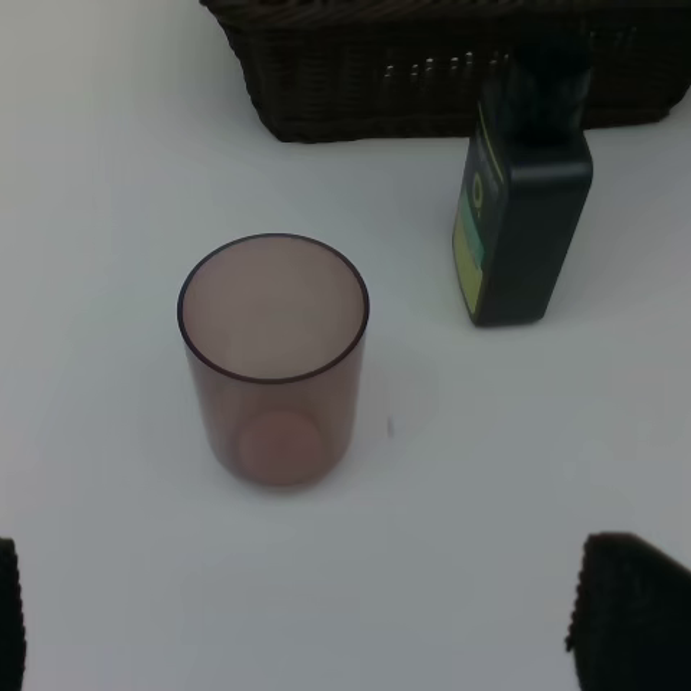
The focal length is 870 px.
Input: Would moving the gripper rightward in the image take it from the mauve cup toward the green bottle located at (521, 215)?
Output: yes
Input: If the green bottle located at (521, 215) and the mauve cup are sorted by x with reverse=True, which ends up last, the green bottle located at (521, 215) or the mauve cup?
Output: the mauve cup
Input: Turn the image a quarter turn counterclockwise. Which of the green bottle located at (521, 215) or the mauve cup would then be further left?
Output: the green bottle
